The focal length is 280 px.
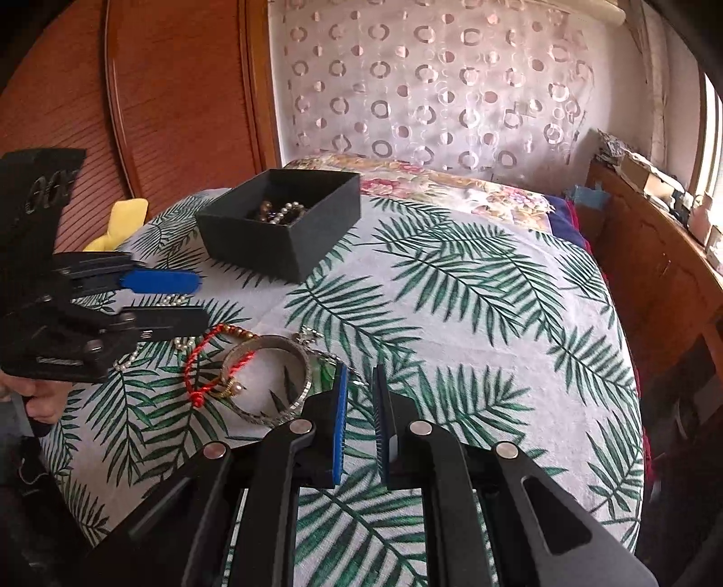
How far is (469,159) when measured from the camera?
1.709 meters

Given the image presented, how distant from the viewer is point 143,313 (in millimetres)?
111

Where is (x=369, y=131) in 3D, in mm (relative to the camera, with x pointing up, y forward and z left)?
(1308, 1809, -70)

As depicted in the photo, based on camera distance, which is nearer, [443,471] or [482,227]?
[443,471]

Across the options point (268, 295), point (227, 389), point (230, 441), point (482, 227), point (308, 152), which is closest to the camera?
point (230, 441)

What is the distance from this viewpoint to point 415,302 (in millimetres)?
213

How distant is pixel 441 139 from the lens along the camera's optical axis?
1.681m

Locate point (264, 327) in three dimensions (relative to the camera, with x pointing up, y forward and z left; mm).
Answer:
(-17, 200, 72)

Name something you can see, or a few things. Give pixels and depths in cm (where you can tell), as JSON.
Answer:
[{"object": "floral cloth", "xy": [429, 181], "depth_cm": 117.0}, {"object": "red cord bracelet", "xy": [202, 361]}, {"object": "wooden cabinet", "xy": [655, 270]}, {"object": "pearl chain", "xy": [135, 355]}, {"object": "silver bangle", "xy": [274, 384]}, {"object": "leaf-print cloth", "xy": [474, 316], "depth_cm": 20.0}]

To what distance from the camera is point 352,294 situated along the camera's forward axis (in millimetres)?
221

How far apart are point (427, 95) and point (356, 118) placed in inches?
22.14

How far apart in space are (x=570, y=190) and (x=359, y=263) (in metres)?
1.776

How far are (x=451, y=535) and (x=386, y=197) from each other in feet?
3.633

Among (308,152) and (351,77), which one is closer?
(351,77)

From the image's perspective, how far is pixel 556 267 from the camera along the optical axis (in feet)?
0.792

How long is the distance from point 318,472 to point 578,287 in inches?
11.22

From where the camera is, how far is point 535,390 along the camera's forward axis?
15.1 cm

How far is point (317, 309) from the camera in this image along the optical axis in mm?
212
